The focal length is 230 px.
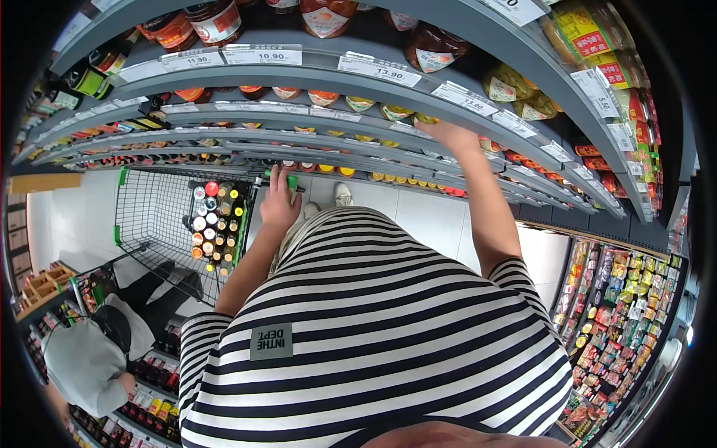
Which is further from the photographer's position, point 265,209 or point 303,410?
point 265,209

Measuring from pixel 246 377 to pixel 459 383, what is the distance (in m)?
0.187

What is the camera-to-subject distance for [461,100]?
260 mm

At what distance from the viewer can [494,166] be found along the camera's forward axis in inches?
21.68

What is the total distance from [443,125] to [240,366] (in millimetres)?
458

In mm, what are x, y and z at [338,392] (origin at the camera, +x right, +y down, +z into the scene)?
(-13, 132, 150)

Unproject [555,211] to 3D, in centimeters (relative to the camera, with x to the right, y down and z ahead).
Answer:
(119.9, -9.5, 97.7)

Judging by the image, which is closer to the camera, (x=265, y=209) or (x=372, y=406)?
(x=372, y=406)

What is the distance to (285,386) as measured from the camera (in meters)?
0.152

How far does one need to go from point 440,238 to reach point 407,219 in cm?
28.6

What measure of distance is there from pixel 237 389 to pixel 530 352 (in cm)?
28.5

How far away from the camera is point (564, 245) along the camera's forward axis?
1.957 metres

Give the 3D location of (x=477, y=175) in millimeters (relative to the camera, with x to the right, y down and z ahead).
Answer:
(207, -88, 341)

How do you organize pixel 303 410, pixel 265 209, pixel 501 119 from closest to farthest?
pixel 303 410
pixel 501 119
pixel 265 209

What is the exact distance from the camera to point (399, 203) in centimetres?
154.0

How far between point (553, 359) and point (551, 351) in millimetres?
11

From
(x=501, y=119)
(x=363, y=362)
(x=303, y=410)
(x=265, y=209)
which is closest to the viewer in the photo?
(x=303, y=410)

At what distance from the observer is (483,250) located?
15.28 inches

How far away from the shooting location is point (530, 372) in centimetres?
13.9

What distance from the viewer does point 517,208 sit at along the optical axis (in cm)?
131.7

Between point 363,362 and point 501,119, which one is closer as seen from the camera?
point 363,362

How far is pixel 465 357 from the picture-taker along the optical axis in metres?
0.164

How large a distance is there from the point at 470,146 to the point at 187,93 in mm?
536
